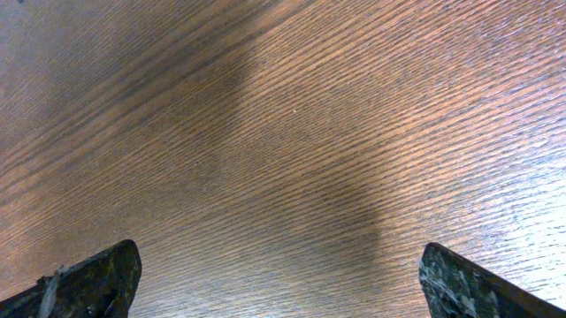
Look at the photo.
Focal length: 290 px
Does the camera see the spot at [204, 55] at a greater distance than the spot at [447, 300]? (yes/no) Answer: yes
I'd like to know which is nearer the camera: the spot at [136, 262] or the spot at [394, 202]. Answer: the spot at [136, 262]
What distance is the spot at [156, 227] from the camera at? No need to be exact. Answer: 7 inches
Let me know the depth of the spot at [104, 246]. No need to be exact. Answer: 7 inches
Estimate depth: the spot at [472, 149]. No need to be exact. Answer: 4 inches
